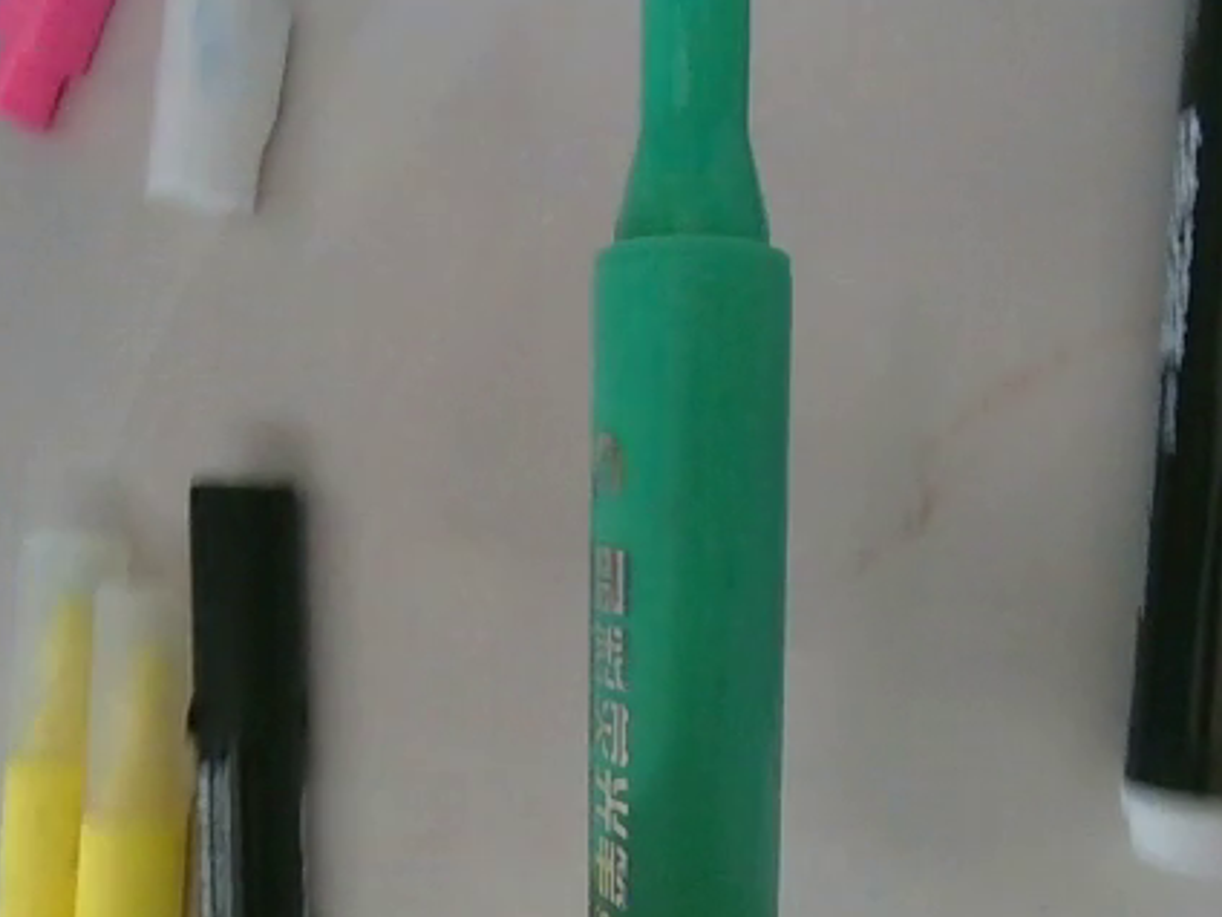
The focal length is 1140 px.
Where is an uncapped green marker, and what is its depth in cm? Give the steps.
Position in the image: (693, 578)
Opposite edges: (591, 530), (785, 533)
Size in the image = √((785 - 591)² + (533 - 530)²) = 194 px
Physical size ≈ 1.4 cm
Depth = focal length · physical size / size in the image = 1140 · 1.4 / 194 = 8.2 cm
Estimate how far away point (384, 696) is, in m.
0.167
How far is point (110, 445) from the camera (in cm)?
18.1
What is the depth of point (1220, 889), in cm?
13.3
